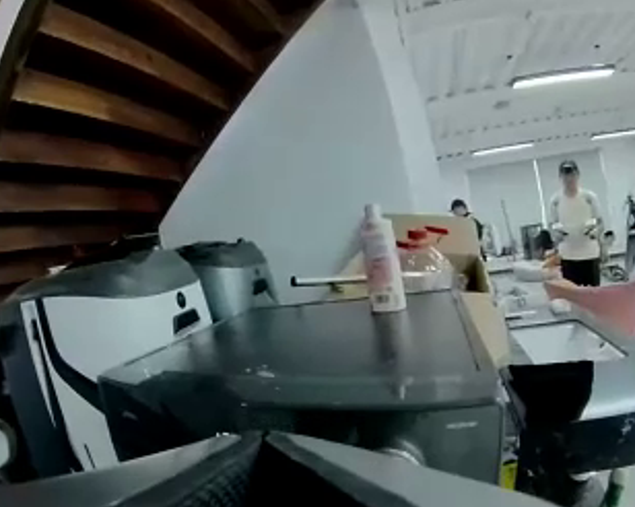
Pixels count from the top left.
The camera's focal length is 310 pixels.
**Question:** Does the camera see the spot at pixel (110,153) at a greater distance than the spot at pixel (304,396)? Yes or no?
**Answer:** Yes.

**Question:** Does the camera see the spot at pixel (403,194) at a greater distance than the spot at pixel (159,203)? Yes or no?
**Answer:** No.

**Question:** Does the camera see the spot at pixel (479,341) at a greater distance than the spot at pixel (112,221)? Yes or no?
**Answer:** No.

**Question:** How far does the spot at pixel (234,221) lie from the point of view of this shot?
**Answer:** Around 1.90 metres.

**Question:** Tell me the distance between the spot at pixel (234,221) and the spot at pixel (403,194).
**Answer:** Around 1.01 metres.

